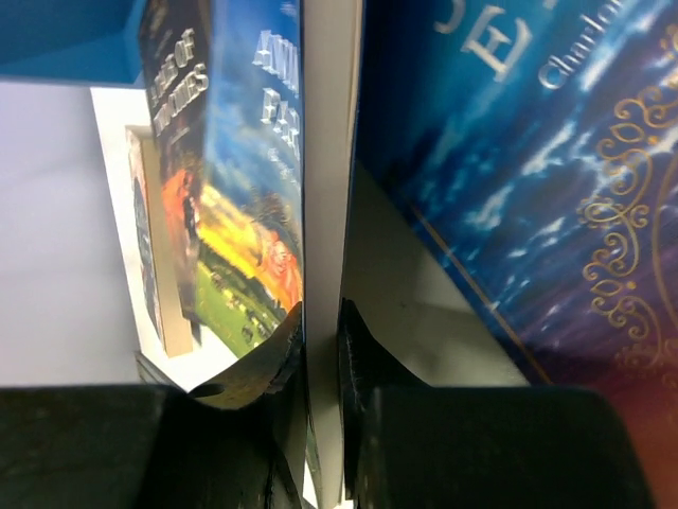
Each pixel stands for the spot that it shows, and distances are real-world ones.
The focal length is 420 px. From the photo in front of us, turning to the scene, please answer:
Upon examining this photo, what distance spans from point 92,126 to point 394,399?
30.82 inches

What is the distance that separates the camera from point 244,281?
20.5 cm

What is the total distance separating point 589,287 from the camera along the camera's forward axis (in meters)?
0.085

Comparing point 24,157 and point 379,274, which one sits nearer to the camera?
point 379,274

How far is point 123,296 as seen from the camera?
0.705 metres

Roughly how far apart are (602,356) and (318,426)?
0.072 m

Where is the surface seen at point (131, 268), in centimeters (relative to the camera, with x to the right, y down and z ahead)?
(-30.4, 1.7, 60.5)

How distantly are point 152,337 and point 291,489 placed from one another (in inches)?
21.61

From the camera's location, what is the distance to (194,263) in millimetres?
269

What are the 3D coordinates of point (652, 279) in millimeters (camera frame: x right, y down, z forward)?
(57, 4, 76)

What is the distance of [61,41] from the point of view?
350mm

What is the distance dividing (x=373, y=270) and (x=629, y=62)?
11.7cm

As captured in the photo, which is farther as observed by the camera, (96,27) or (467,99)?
(96,27)

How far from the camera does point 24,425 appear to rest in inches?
1.25

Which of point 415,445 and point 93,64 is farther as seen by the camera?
point 93,64

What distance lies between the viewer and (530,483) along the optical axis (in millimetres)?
29

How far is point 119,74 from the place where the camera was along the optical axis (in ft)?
1.266
